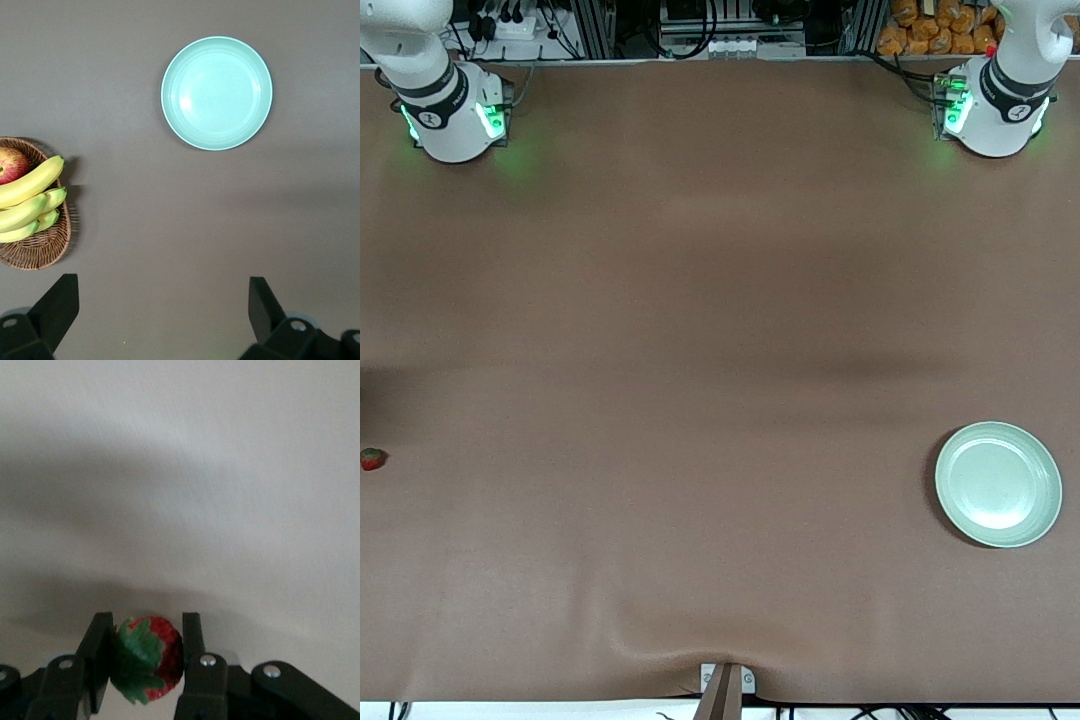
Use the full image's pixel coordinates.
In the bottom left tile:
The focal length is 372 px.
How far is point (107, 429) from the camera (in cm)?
16.8
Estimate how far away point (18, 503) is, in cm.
16.5
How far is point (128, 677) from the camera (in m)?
0.139
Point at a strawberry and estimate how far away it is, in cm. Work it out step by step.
Position in the image: (145, 658)
Edges: (147, 616), (147, 703)
Size in pixels = 703 - 616 = 87 px
True size ≈ 3.2 cm
Distance from the camera = focal length * true size / size in pixels = 372 * 3.2 / 87 = 13.7 cm
